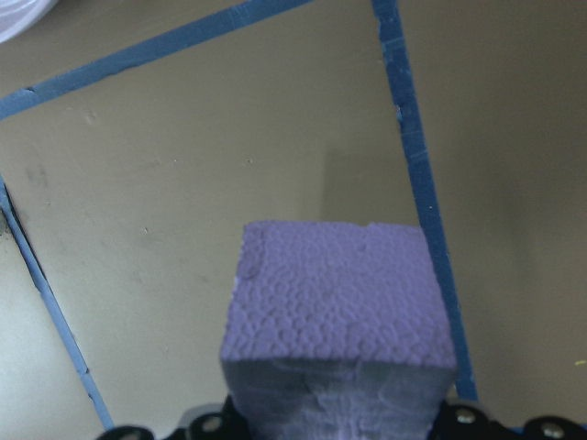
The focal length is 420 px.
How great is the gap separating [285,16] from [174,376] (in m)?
0.22

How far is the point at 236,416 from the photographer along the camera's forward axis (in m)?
0.11

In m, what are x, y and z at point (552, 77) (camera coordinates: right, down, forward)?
(0.101, -0.056, 0.167)

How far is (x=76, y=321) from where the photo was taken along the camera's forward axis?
27.0 centimetres

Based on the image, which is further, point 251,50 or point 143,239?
point 143,239

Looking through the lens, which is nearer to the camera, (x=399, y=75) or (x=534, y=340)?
(x=399, y=75)

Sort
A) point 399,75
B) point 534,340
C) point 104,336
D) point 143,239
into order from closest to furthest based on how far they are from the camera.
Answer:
point 399,75, point 534,340, point 143,239, point 104,336

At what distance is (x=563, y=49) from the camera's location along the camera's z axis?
0.536 feet

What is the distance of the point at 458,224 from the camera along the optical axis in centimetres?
19.4

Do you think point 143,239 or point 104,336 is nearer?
point 143,239

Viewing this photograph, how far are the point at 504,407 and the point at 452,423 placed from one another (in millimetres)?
136

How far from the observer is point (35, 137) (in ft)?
0.77

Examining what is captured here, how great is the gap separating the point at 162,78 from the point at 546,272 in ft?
0.66

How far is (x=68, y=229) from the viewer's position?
24.9 centimetres

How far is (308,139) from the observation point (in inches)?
7.80

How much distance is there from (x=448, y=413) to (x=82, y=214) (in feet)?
0.71

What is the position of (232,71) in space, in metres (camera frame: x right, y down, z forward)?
(-0.030, -0.069, 0.197)

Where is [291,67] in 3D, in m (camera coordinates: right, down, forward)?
(-0.003, -0.068, 0.190)

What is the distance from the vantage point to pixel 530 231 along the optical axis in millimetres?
187

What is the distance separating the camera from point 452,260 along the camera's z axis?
20.0 centimetres

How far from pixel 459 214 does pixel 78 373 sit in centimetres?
26.2

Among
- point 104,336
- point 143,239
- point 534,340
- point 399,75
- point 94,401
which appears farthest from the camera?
point 94,401

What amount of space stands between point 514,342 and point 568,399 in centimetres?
4.1
